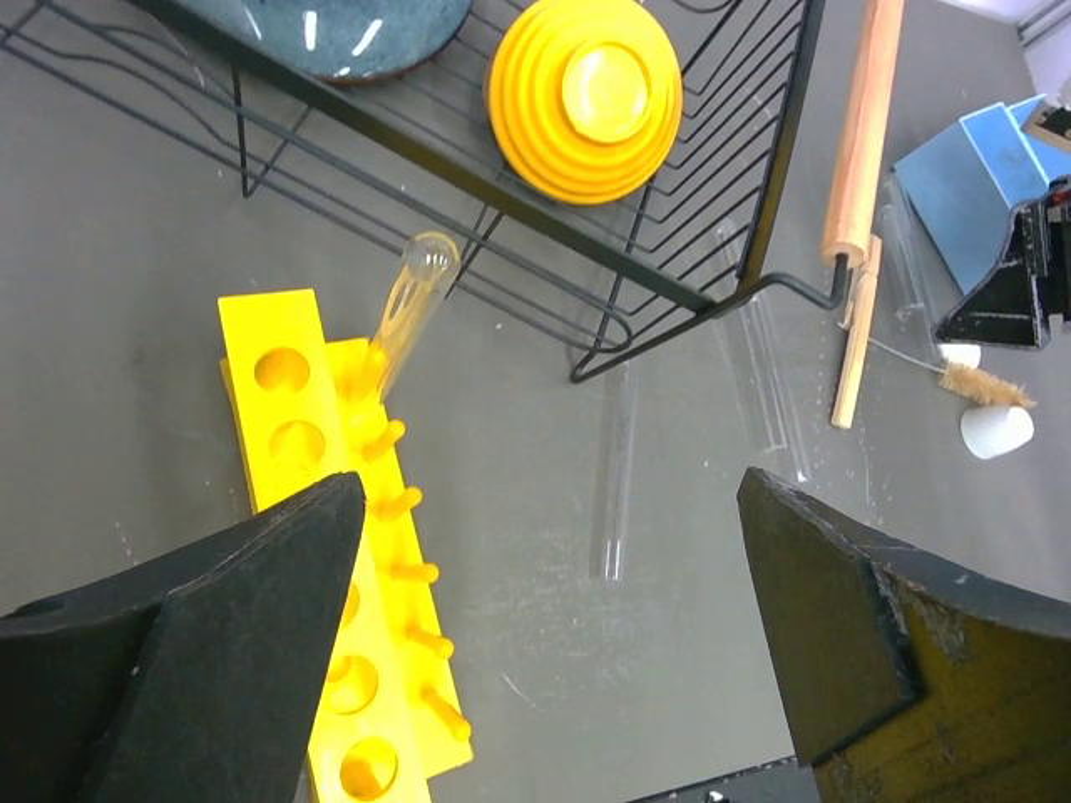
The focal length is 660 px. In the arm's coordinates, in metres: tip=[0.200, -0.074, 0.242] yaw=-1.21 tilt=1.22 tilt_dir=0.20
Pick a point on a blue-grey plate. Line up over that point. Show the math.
Blue-grey plate: at (340, 40)
Where the gripper would land: (392, 559)
Gap right in the image ~ -0.058 m
Gap up in the image ~ 0.288 m
Image right, in the arm's axes = (cos(yaw), sin(yaw)) = (cos(-1.21), sin(-1.21)) = (0.353, -0.936)
Image up, in the arm's axes = (-sin(yaw), cos(yaw)) = (0.936, 0.353)
Move = gap right * image right + gap up * image up = -0.058 * (0.353, -0.936) + 0.288 * (0.936, 0.353) = (0.249, 0.156) m
Target = tip + move = (0.200, -0.074) + (0.249, 0.156) = (0.449, 0.082) m
Length of the move = sqrt(0.249**2 + 0.156**2) = 0.294 m
Already lined up (within 0.02 m)? 0.294 >= 0.02, so no
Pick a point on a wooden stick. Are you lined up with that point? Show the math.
Wooden stick: at (849, 218)
Where the gripper would land: (392, 559)
Gap right in the image ~ 0.145 m
Gap up in the image ~ 0.127 m
Image right, in the arm's axes = (cos(yaw), sin(yaw)) = (cos(-1.21), sin(-1.21)) = (0.353, -0.936)
Image up, in the arm's axes = (-sin(yaw), cos(yaw)) = (0.936, 0.353)
Move = gap right * image right + gap up * image up = 0.145 * (0.353, -0.936) + 0.127 * (0.936, 0.353) = (0.170, -0.091) m
Target = tip + move = (0.200, -0.074) + (0.170, -0.091) = (0.370, -0.165) m
Length of the move = sqrt(0.170**2 + (-0.091)**2) = 0.193 m
Lined up (within 0.02 m)? 0.193 >= 0.02, so no
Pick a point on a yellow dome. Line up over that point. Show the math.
Yellow dome: at (586, 96)
Where the gripper would land: (392, 559)
Gap right in the image ~ 0.076 m
Gap up in the image ~ 0.251 m
Image right, in the arm's axes = (cos(yaw), sin(yaw)) = (cos(-1.21), sin(-1.21)) = (0.353, -0.936)
Image up, in the arm's axes = (-sin(yaw), cos(yaw)) = (0.936, 0.353)
Move = gap right * image right + gap up * image up = 0.076 * (0.353, -0.936) + 0.251 * (0.936, 0.353) = (0.262, 0.017) m
Target = tip + move = (0.200, -0.074) + (0.262, 0.017) = (0.462, -0.057) m
Length of the move = sqrt(0.262**2 + 0.017**2) = 0.263 m
Already lined up (within 0.02 m)? 0.263 >= 0.02, so no
